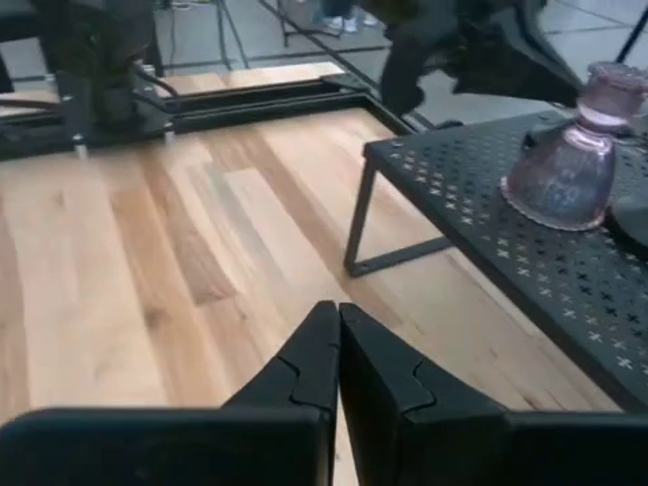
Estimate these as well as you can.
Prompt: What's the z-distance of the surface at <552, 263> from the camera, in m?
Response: Around 0.266 metres.

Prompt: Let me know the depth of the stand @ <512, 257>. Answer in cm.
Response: Around 26.5 centimetres.

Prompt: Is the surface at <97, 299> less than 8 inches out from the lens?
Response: No.

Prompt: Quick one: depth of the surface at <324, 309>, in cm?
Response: Around 9.9 centimetres.

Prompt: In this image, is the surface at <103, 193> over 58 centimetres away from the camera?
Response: No.

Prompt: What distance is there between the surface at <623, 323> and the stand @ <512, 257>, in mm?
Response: Around 63 millimetres.

